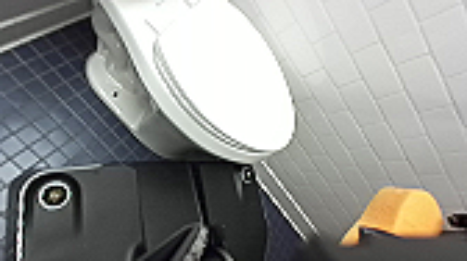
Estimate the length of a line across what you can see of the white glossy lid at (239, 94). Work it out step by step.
Real size ≈ 40.4 cm
Edge pixels: (184, 21), (279, 147)
Apparent size = √((279 − 184)² + (147 − 21)²) = 158 px
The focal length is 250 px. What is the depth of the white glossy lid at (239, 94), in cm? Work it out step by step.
Depth = focal length × real size ÷ apparent size = 250 × 40.4 ÷ 158 = 63.9 cm
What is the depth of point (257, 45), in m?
0.742
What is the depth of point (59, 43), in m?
0.851
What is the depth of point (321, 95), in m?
0.791
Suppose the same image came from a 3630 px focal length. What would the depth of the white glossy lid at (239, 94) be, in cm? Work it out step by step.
Depth = focal length × real size ÷ apparent size = 3630 × 40.4 ÷ 158 = 928.2 cm
